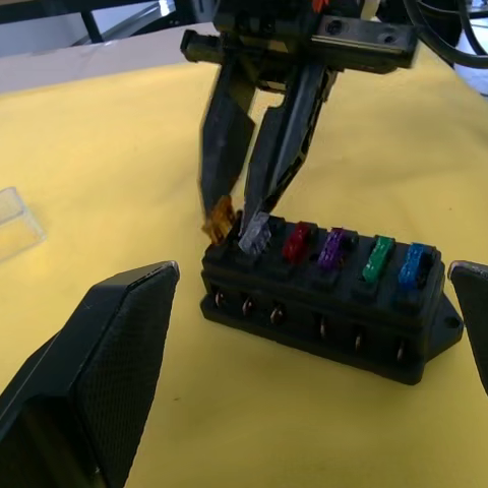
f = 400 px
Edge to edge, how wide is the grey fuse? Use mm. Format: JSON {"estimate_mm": 10}
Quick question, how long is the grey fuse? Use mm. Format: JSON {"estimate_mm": 18}
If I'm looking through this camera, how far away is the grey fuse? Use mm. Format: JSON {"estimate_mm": 159}
